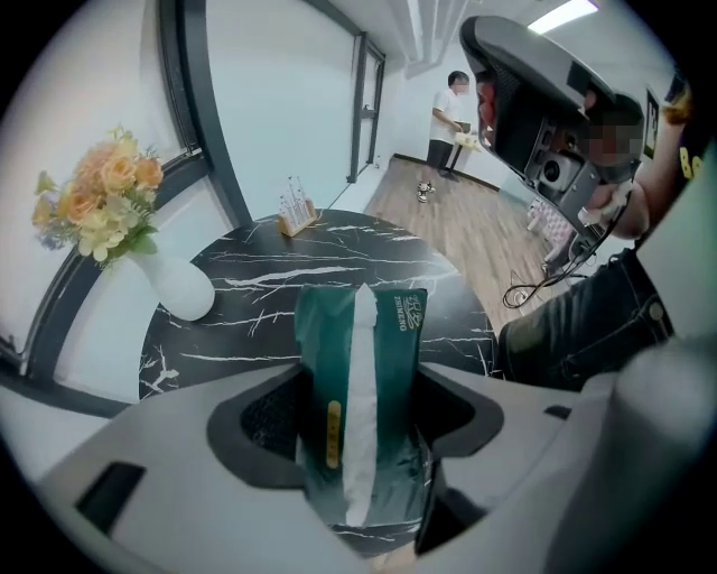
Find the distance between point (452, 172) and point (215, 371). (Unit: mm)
Looks like 3396 millimetres.
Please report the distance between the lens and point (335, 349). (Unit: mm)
That's 82 millimetres.
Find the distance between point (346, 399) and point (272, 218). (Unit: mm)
Looks like 538 millimetres.
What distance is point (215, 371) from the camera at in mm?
About 234 millimetres from the camera.
